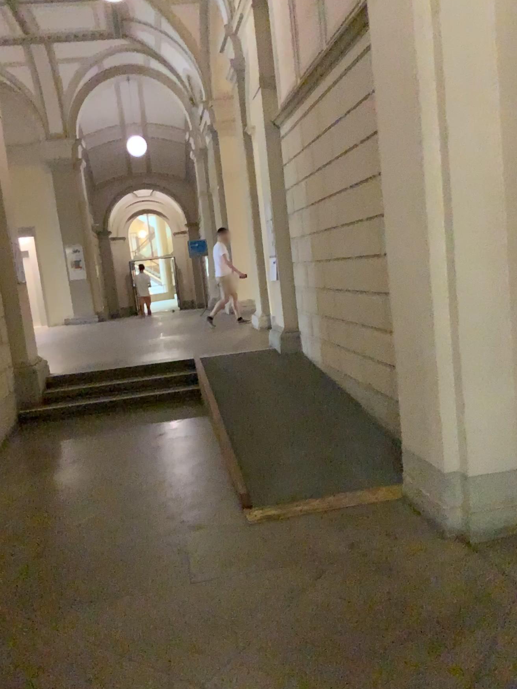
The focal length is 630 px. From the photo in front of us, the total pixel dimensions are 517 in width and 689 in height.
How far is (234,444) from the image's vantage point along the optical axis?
473cm

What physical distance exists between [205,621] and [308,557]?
695 millimetres

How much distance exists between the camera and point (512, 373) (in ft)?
10.0

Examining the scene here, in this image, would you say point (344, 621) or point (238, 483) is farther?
point (238, 483)

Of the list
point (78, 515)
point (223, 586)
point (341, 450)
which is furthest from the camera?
point (341, 450)

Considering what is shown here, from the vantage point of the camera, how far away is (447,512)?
10.6 feet

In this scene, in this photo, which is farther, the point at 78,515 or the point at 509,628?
the point at 78,515

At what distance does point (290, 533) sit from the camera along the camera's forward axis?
3.44 m

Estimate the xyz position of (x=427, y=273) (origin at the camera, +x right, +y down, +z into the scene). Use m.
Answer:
(0.84, -0.35, 3.12)

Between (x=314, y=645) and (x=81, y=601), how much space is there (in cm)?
117

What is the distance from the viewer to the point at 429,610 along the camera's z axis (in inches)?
101

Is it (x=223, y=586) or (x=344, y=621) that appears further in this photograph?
(x=223, y=586)

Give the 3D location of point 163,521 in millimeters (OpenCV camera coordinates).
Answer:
(-571, 1071, 3787)

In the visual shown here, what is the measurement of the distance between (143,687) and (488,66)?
2958 mm

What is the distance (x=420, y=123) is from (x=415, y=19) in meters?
0.47

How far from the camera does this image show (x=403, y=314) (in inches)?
138

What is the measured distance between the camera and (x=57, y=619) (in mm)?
2800

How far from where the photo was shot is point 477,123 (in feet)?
9.54

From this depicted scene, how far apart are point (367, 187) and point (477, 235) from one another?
1880mm

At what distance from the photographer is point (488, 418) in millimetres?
3119

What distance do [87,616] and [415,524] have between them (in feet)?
5.69

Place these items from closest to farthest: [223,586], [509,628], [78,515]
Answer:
1. [509,628]
2. [223,586]
3. [78,515]

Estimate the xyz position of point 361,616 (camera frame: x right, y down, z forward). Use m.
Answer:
(0.43, 1.12, 2.58)
